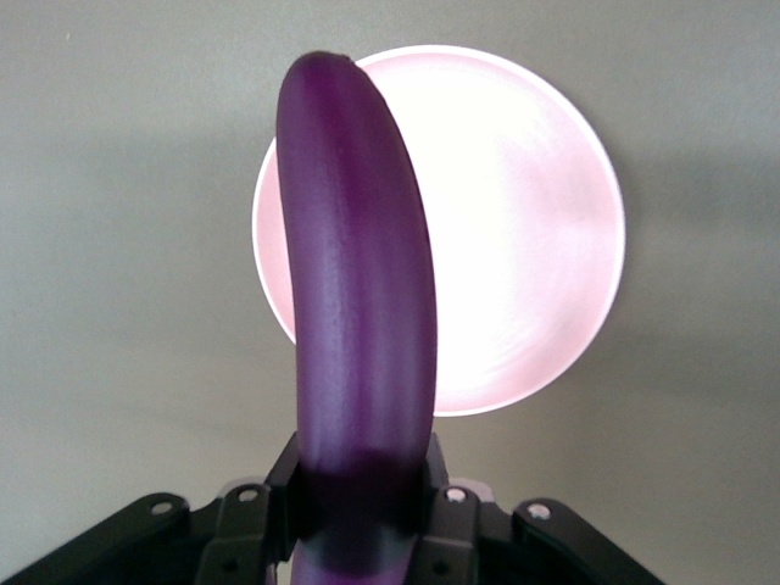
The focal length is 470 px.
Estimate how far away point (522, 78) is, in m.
0.210
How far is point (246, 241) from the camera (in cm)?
30.2
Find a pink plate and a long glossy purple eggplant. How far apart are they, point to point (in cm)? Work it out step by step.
Pink plate: at (518, 183), depth ≈ 24.2 cm
Long glossy purple eggplant: at (361, 267), depth ≈ 11.1 cm
Gap in the image plane ≈ 8.8 cm
Depth gap = 24.2 - 11.1 = 13.1 cm
Distance = sqrt(gap in the image plane^2 + depth gap^2) = sqrt(8.8^2 + 13.1^2) = 15.8 cm
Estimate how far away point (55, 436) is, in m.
0.412
